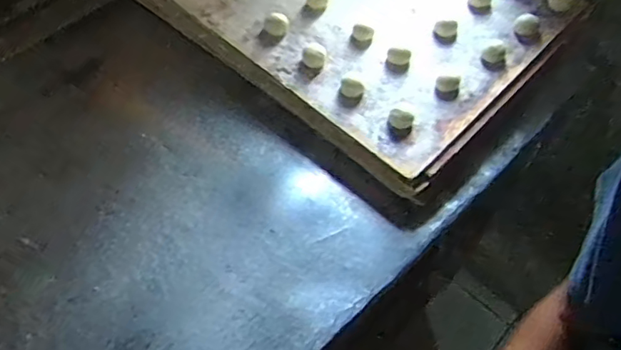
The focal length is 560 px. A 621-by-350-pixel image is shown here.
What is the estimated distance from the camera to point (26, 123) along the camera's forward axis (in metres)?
0.77

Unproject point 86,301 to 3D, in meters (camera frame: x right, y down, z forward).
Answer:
(-0.253, 0.143, 0.636)

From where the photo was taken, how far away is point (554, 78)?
797 millimetres

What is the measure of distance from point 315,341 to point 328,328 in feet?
0.07

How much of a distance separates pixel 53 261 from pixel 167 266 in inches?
5.31

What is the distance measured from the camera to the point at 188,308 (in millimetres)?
634

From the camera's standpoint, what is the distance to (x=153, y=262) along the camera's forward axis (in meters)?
0.66

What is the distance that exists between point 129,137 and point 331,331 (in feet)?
1.21

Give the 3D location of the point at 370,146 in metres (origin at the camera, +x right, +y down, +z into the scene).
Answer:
(0.075, -0.037, 0.711)

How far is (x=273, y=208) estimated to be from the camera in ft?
2.33

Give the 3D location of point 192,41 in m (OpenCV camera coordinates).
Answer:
(-0.179, -0.202, 0.852)

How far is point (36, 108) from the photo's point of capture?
30.63 inches

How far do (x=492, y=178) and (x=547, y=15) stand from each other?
10.98 inches

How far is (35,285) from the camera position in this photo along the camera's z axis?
2.122 ft

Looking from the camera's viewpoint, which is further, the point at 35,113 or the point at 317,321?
the point at 35,113

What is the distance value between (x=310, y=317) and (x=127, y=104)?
0.39 meters

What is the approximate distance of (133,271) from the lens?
0.65 m

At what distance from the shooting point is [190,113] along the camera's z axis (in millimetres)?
793

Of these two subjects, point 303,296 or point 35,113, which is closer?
point 303,296

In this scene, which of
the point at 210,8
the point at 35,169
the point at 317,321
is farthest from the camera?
the point at 210,8

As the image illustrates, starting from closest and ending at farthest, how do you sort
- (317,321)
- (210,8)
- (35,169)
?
(317,321) < (35,169) < (210,8)

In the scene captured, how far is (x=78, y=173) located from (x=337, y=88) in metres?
0.35

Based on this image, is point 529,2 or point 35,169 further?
point 529,2
